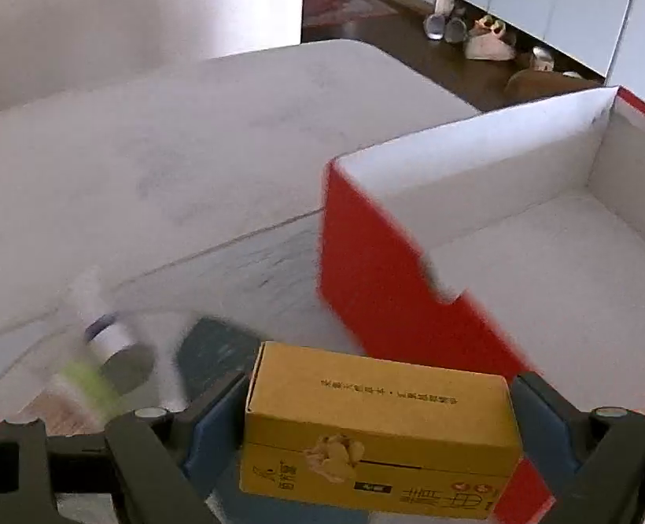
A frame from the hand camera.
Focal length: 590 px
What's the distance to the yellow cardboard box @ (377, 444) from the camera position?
From the lens, the yellow cardboard box @ (377, 444) is about 0.118 m away.
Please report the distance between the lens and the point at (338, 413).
The point at (338, 413) has a depth from the camera of 0.121 m.
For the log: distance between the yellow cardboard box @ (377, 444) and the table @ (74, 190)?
distance from the yellow cardboard box @ (377, 444) to the table @ (74, 190) is roughly 0.446 m
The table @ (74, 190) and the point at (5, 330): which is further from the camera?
As for the table @ (74, 190) and the point at (5, 330), the farther away is the table @ (74, 190).
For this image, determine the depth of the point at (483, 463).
The photo places the point at (483, 463) at a depth of 0.118 m.
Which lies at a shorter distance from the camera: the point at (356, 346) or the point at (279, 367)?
Out of the point at (356, 346) and the point at (279, 367), closest to the camera is the point at (279, 367).
